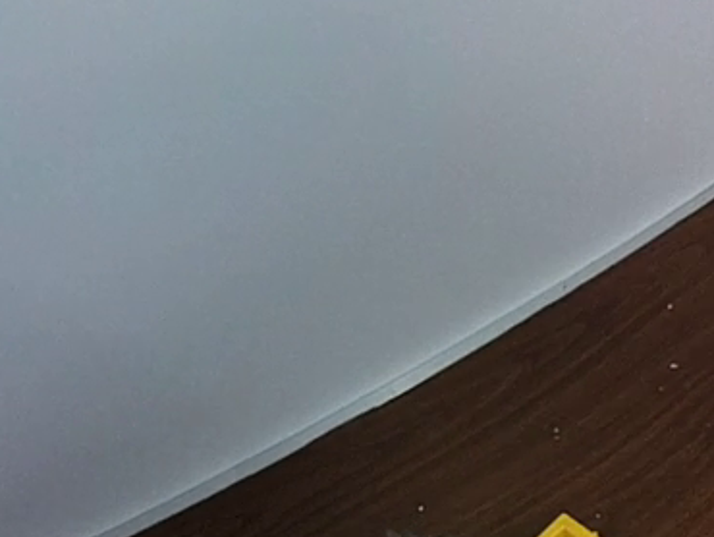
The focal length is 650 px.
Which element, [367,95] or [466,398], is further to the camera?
[466,398]

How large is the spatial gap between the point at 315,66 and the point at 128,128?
6.20 inches

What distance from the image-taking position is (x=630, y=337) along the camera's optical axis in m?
0.631

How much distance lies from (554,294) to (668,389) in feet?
0.629

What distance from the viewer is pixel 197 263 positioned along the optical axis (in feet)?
1.790

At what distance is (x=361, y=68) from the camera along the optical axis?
1.724ft

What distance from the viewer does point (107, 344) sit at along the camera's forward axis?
1.784 feet

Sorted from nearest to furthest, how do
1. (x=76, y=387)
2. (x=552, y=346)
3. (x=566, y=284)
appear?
(x=76, y=387) → (x=552, y=346) → (x=566, y=284)

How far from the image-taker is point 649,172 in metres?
0.727

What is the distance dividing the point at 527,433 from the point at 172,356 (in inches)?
13.17

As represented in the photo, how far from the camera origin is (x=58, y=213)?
476 millimetres

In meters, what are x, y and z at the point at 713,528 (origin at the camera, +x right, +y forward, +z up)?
(0.280, 0.440, -0.214)

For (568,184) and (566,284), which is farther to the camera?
(566,284)

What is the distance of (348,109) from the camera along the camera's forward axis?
538 millimetres

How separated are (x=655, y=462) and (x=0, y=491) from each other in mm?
617

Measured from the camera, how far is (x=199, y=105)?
486mm

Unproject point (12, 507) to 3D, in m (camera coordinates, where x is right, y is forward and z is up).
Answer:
(-0.353, 0.573, -0.243)

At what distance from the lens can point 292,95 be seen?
1.682 feet

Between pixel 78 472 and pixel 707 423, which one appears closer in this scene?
pixel 707 423

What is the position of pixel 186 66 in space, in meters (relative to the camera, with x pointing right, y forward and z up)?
(-0.132, 0.468, 0.151)

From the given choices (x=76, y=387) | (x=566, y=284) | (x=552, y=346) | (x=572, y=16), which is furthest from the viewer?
(x=566, y=284)

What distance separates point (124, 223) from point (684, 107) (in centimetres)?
64.0

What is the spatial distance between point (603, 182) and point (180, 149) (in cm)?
46.8
